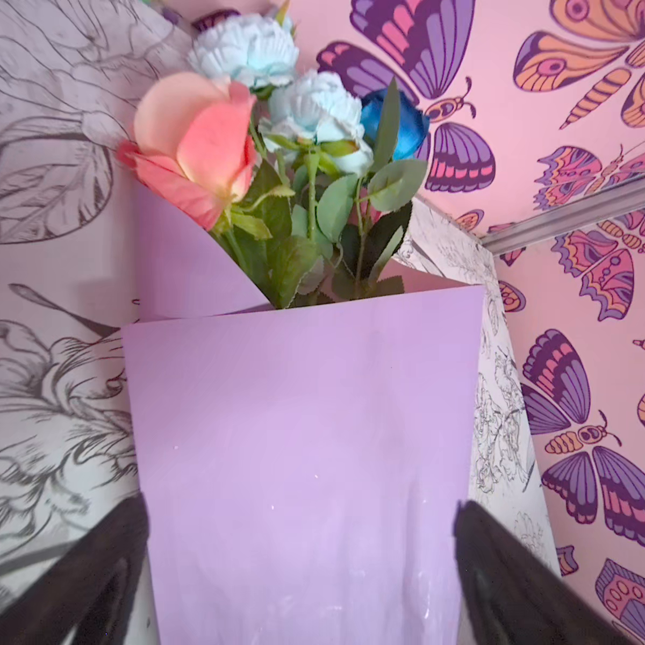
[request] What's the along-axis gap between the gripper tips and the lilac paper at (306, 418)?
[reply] 3 in forward.
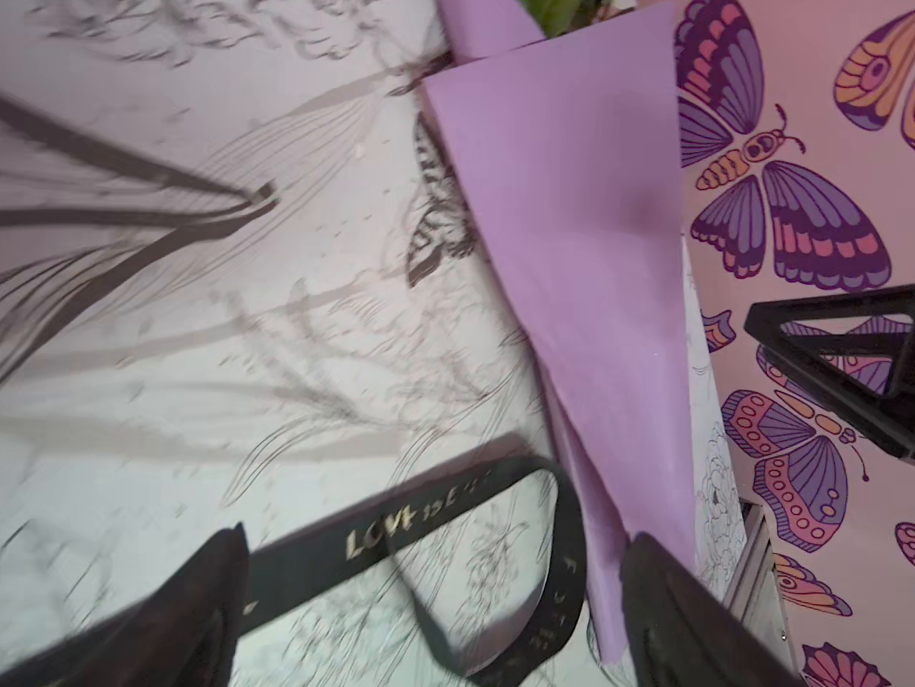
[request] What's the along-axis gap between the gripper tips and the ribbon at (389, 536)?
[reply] 3 in forward.
